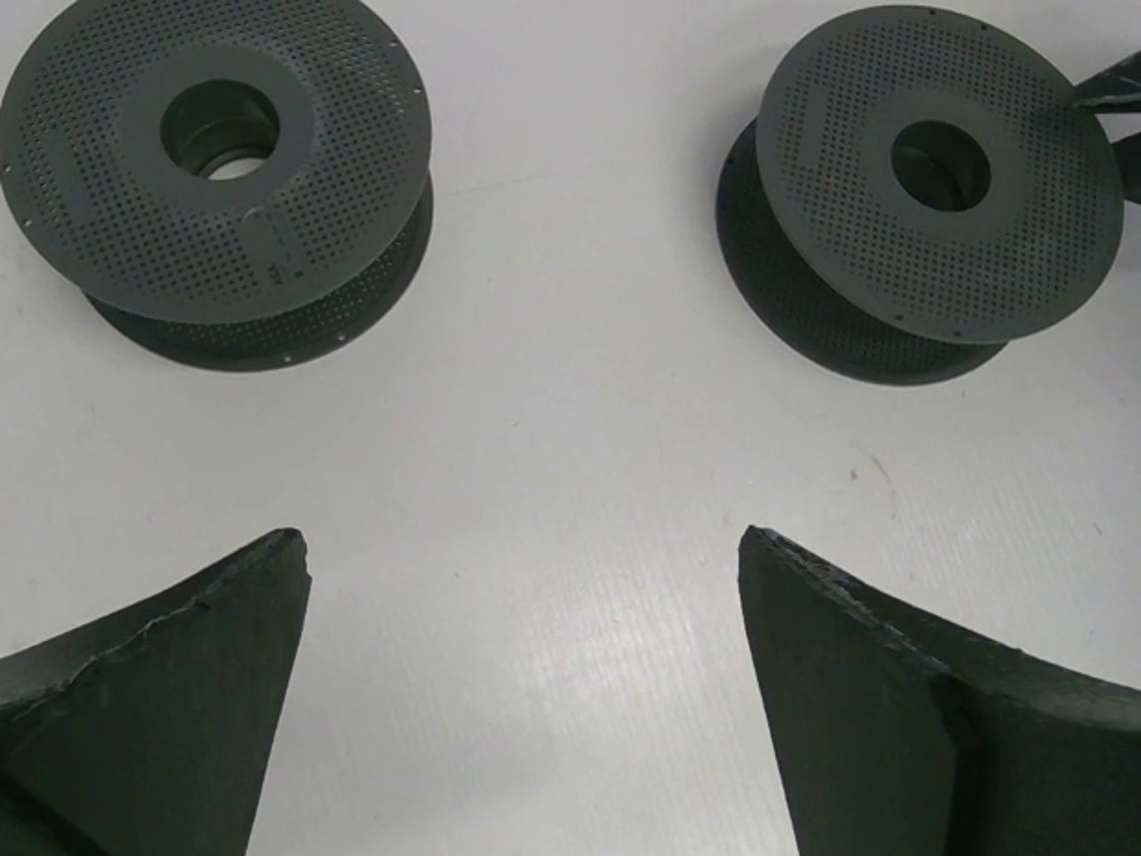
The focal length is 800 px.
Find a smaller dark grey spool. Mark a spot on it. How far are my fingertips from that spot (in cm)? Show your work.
Where the fingertips would meet: pixel (529, 548), depth ≈ 14.9 cm
Smaller dark grey spool: pixel (917, 206), depth ≈ 40.2 cm
Ahead = object depth − fingertip depth = 40.2 − 14.9 = 25.3 cm
Right of the fingertips ≈ 19.5 cm
Down from the fingertips ≈ -14.2 cm
Straight-line distance = √(ahead² + right² + down²) = √(25.3² + 19.5² + (-14.2)²) = 35.0 cm
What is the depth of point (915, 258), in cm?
39.3
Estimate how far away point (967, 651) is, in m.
0.087
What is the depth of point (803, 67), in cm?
41.6
